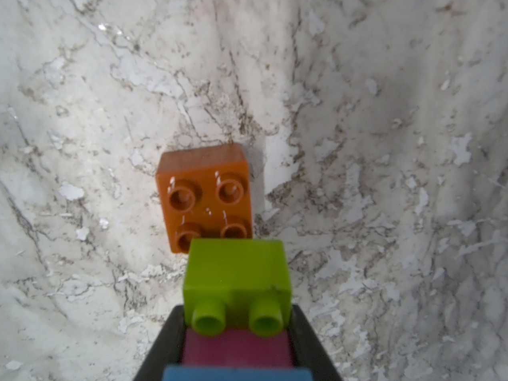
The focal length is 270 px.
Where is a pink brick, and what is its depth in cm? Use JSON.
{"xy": [212, 352], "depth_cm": 7.3}
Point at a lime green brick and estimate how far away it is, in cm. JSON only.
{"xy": [236, 290], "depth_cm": 7.3}
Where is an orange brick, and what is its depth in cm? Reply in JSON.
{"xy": [201, 177], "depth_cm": 9.1}
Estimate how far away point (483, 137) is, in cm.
12.5
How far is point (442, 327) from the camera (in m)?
0.176
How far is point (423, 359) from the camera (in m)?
0.187
